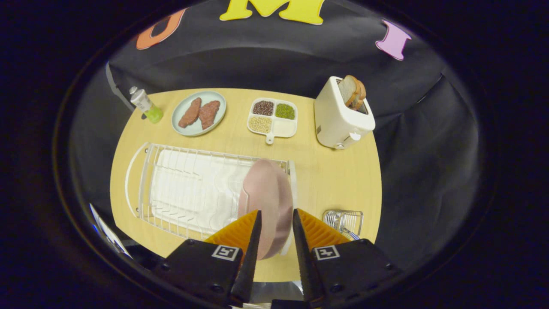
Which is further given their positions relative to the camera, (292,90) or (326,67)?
(292,90)

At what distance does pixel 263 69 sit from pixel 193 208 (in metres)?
0.611

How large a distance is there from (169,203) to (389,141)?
1.200 m

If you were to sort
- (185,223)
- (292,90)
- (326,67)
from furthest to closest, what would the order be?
(292,90), (326,67), (185,223)

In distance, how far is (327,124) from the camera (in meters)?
0.372

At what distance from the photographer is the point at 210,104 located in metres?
0.429

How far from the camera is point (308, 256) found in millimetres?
63

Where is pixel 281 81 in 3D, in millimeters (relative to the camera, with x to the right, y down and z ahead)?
(12, -378, 510)

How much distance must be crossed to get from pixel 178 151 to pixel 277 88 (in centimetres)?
50.1

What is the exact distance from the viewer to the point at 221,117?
0.414 meters

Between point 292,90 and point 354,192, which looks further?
point 292,90

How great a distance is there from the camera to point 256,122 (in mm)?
442

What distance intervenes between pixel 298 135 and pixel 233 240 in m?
0.419

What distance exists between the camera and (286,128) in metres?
0.446

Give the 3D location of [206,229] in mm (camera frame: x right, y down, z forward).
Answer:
(-200, 228, 293)

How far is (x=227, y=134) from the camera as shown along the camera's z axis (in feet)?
1.377

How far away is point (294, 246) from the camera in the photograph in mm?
322

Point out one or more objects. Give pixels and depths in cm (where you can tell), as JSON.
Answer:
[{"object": "white toaster", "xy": [341, 116], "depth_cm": 31.4}, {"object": "white wire rack", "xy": [188, 188]}, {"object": "pink plate", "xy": [266, 201]}, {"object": "small wire basket", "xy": [344, 220]}, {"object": "white divided tray", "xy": [272, 118], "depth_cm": 45.4}, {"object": "table", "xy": [335, 175], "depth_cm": 42.3}]
